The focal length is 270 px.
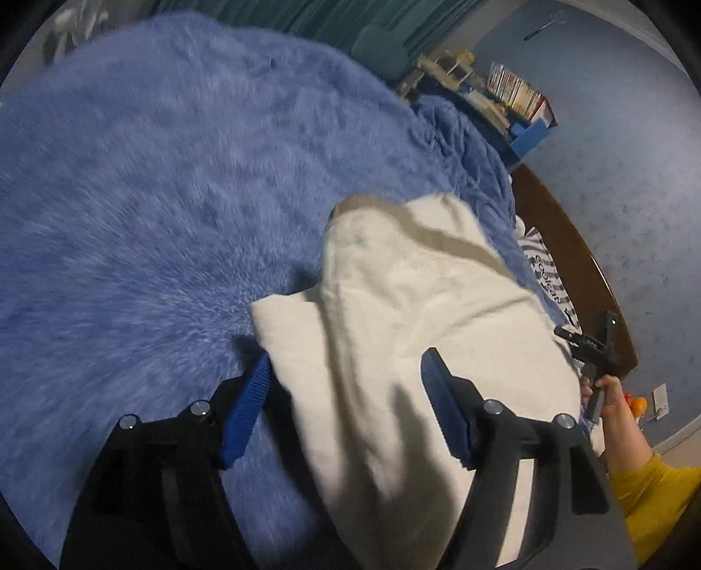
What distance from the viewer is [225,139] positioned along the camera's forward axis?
8.98 inches

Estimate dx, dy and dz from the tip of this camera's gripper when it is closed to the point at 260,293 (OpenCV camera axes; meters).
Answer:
(-0.059, -0.031, 0.041)

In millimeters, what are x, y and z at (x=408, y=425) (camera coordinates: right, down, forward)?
(27, 63, 109)

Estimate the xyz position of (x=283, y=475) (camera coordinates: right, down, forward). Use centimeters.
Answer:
(-3.2, 9.3, 10.7)

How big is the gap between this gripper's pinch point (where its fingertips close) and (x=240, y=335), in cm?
6.4

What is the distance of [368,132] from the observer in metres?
0.529

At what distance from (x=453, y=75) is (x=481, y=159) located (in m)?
1.522

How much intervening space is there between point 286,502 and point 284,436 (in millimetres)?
36

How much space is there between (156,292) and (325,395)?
4.24 inches

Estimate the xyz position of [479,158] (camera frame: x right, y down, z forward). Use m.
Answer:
(0.470, -0.468, 0.819)

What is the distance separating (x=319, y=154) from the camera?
0.347m

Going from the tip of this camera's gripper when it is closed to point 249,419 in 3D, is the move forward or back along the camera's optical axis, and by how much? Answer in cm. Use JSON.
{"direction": "back", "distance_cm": 5.0}

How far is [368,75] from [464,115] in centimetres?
43.0

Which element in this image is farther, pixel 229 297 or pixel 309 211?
pixel 309 211

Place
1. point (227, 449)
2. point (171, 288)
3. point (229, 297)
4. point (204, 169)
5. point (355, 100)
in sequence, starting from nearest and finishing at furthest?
point (227, 449), point (171, 288), point (229, 297), point (204, 169), point (355, 100)

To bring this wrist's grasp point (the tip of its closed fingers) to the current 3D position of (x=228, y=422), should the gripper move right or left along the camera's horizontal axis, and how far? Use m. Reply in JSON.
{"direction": "left", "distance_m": 0.035}

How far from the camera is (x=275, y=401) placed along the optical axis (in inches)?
5.05

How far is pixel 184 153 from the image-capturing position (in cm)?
18.4

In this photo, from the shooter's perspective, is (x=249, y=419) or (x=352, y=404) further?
(x=352, y=404)

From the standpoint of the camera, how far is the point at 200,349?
122 millimetres

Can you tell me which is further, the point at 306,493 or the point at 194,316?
the point at 194,316

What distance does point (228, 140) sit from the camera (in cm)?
22.9

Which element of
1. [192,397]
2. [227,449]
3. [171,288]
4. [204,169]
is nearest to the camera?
[227,449]

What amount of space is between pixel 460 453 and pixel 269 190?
0.794 ft

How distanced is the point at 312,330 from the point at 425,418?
0.229 feet

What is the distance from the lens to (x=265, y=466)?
10.5cm

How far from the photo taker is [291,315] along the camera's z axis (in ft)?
0.438
